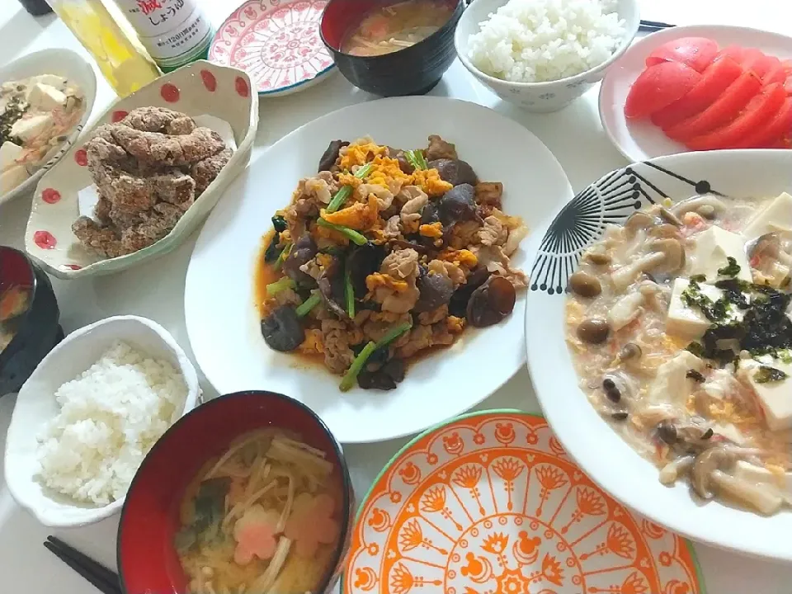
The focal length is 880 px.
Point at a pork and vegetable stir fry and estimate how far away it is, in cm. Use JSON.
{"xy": [387, 259], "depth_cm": 51.8}
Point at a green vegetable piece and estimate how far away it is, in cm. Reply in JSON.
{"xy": [368, 354], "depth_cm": 51.2}
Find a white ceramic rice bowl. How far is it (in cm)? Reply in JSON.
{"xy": [48, 408], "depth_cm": 51.2}
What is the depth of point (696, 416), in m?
0.435
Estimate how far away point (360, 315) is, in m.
0.526
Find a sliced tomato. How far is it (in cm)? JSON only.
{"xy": [718, 109], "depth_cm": 51.4}
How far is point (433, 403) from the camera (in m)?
0.478
